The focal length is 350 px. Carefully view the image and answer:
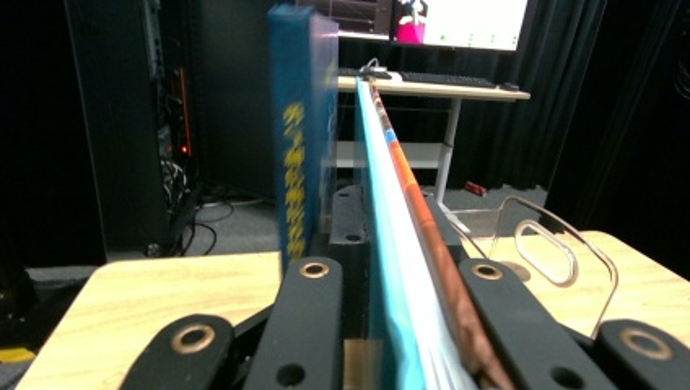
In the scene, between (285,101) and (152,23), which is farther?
(152,23)

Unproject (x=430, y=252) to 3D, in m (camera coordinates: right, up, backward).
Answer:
(0.017, -0.012, -0.073)

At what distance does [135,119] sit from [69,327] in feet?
3.59

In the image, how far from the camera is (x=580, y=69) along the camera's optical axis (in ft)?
7.09

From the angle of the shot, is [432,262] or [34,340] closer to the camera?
[432,262]

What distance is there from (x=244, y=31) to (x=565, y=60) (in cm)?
190.3

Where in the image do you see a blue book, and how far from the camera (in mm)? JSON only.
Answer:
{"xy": [301, 138], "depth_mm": 68}

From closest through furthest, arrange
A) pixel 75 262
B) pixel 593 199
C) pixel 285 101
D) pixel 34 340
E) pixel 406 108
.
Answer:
pixel 285 101 → pixel 34 340 → pixel 75 262 → pixel 593 199 → pixel 406 108

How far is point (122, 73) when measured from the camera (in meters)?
1.18

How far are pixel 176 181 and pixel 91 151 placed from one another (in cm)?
58.1

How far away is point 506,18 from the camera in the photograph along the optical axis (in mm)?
1682

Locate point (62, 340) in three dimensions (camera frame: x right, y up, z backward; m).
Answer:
(-0.275, -0.140, -0.340)

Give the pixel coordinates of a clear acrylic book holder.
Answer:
[562,251]

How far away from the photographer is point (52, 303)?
114.9 centimetres

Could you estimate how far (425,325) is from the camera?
0.06 m

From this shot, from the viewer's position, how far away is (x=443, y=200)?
220.1 cm

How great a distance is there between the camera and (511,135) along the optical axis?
2.33m

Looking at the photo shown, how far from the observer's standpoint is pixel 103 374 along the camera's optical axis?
0.31 metres

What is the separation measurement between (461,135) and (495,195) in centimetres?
47.2
